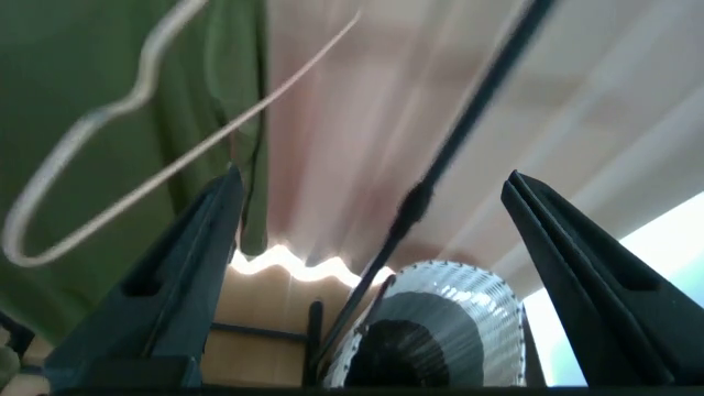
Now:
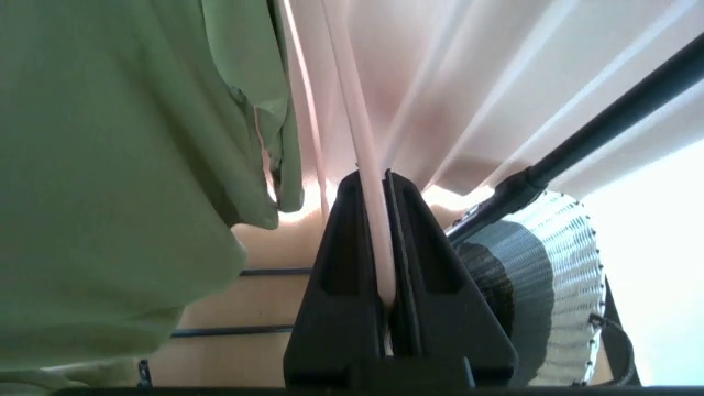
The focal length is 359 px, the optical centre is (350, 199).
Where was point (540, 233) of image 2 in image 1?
[474, 314]
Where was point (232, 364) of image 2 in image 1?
out of view
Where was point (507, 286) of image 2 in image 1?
[444, 371]
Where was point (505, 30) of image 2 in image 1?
[436, 119]
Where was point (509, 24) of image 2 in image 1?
[439, 115]
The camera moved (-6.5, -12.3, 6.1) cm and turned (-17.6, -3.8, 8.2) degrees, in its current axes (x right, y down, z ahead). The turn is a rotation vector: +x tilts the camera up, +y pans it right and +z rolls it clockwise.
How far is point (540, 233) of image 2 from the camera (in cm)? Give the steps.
Match in image 1: (474, 314)
Lens distortion: small
With the camera's turn undone = (474, 314) rotated by (17.6, 3.8, -8.2) degrees = (503, 182)
Parallax in y = 182 - 233 = -51 px
Pixels from centre = 182 - 199 = -17 px
Depth = (focal length * move down - pixels from centre * move ahead) / parallax = (359 * (-12.3) - (-17) * 6.1) / (-51) = (-4415.7 - (-103.7)) / (-51) = -4312 / (-51) = 84.5 cm
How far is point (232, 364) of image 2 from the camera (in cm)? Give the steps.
Match in image 1: out of view, so can't triangulate
Depth: about 93.6 cm
